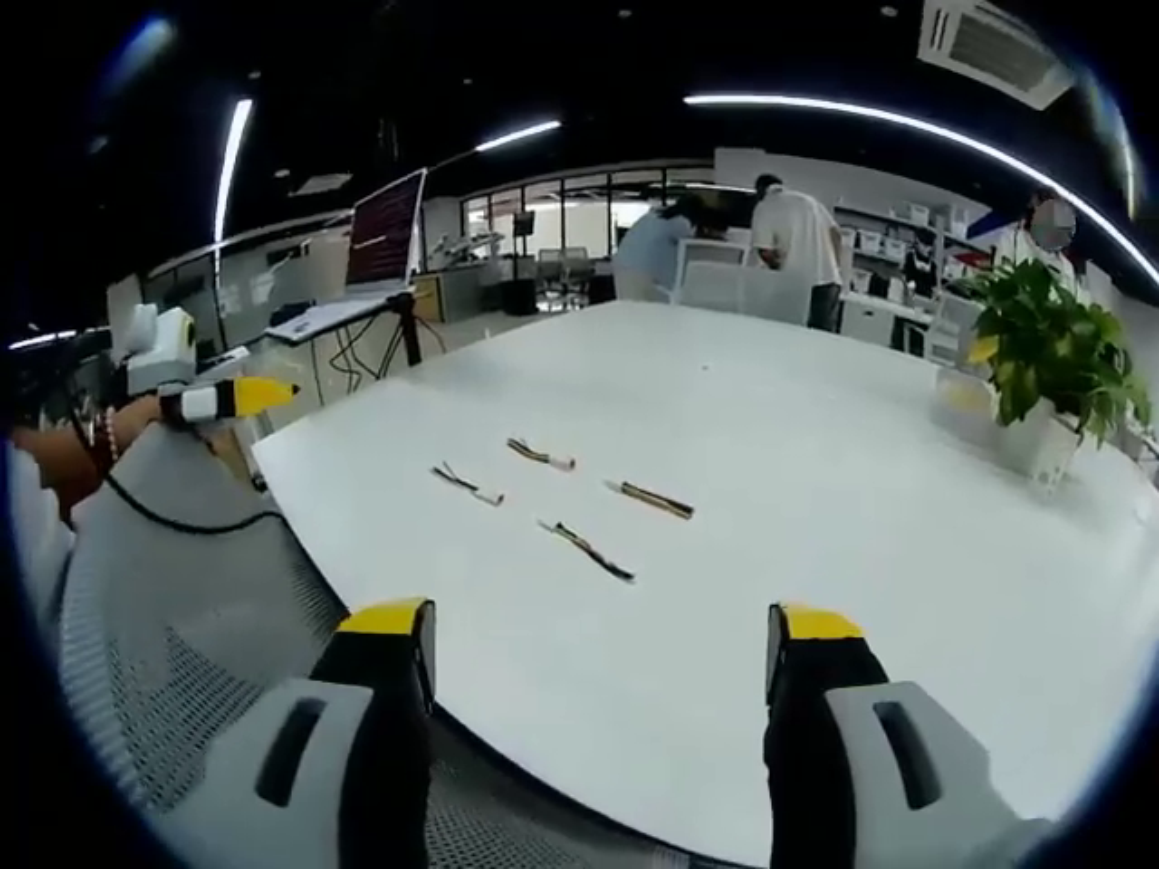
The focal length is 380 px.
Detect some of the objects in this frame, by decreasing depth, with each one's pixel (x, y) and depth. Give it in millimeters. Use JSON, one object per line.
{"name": "white office chair", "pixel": [862, 321], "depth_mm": 2180}
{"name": "white office chair", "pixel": [690, 250], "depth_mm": 1993}
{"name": "white office chair", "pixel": [718, 286], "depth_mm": 1155}
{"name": "white office chair", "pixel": [766, 294], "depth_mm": 1056}

